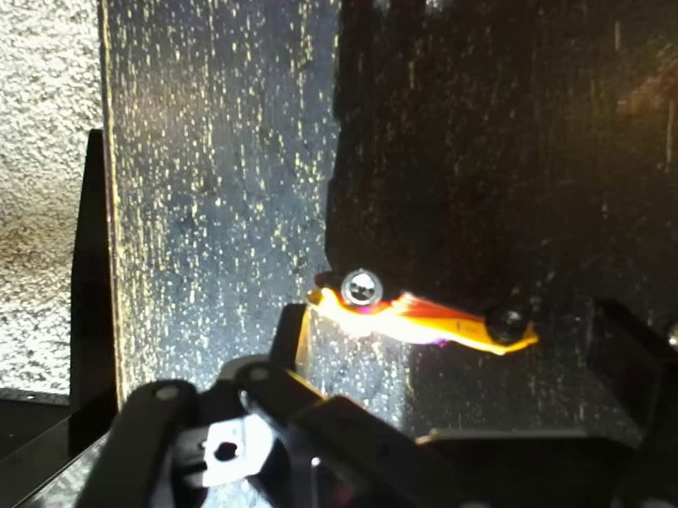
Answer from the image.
[INFO] the spot at pixel (118, 478) distance to camera (centimeters): 8.6
[INFO] the spot at pixel (186, 407) vs the spot at pixel (395, 303) farther: spot at pixel (395, 303)
[INFO] spatial distance the spot at pixel (395, 303) to the spot at pixel (118, 478) (centimeters): 11.2
[INFO] camera-to-spot at pixel (646, 314) distance (centimeters): 17.7
[INFO] greater camera distance (the spot at pixel (67, 256), the spot at pixel (365, 256)): spot at pixel (67, 256)
[INFO] the spot at pixel (8, 372) camera range (centimeters): 64.1
